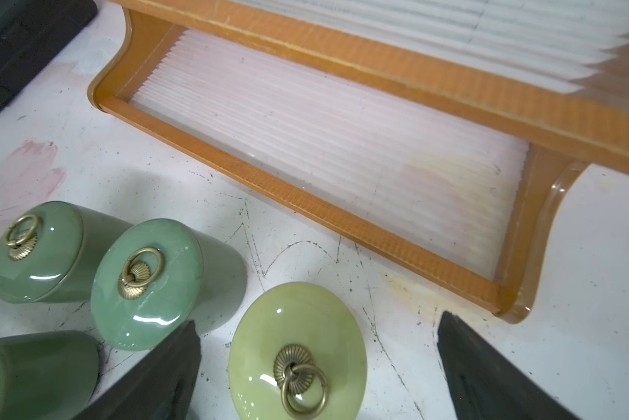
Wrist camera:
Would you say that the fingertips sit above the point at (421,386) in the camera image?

yes

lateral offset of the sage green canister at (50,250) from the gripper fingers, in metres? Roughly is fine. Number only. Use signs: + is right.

-0.20

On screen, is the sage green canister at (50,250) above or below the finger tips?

above

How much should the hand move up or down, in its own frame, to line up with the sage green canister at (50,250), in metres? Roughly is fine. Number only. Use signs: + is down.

0.04

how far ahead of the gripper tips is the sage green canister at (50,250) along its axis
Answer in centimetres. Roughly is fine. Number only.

9

